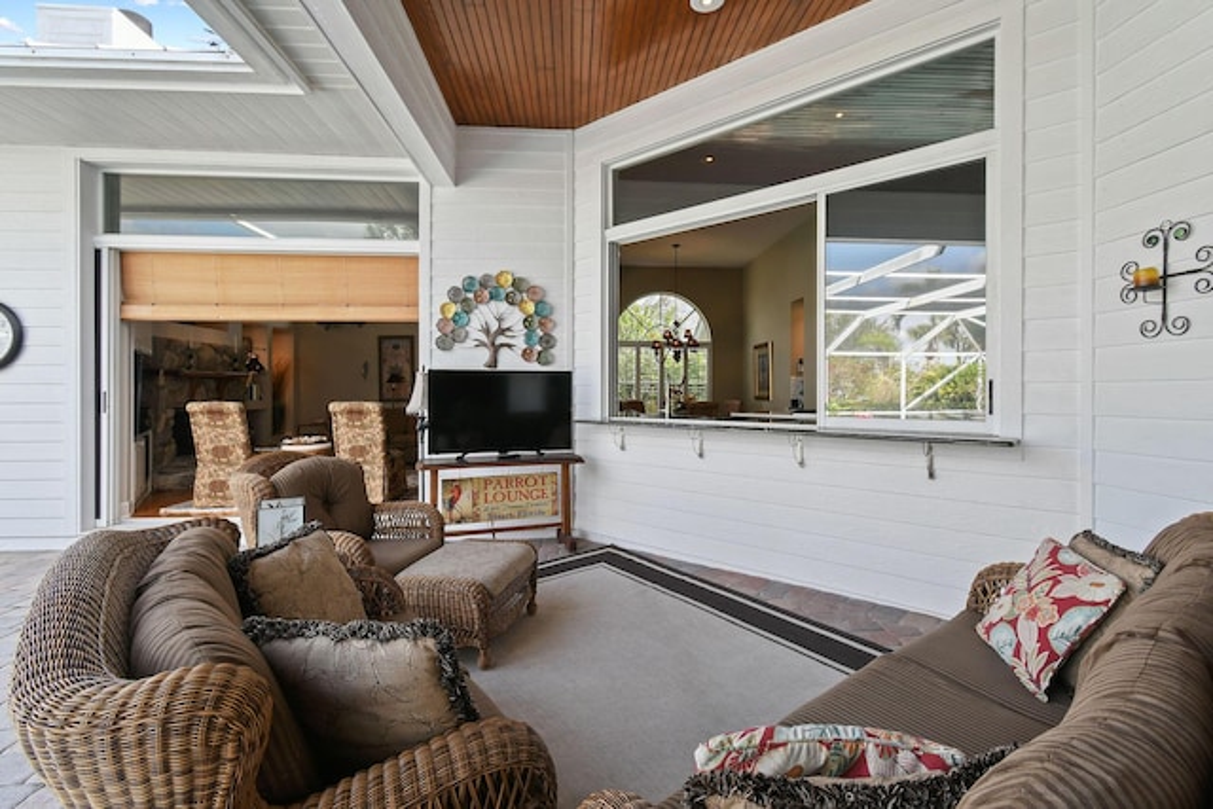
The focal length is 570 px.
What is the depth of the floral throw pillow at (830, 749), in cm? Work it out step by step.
Opposite edges: (698, 746), (966, 757)
Physical size ≈ 39.2 cm
Size in the image = √((966 − 698)² + (757 − 746)²) = 268 px
Distance = focal length × physical size ÷ size in the image = 570 × 39.2 ÷ 268 = 83.4 cm
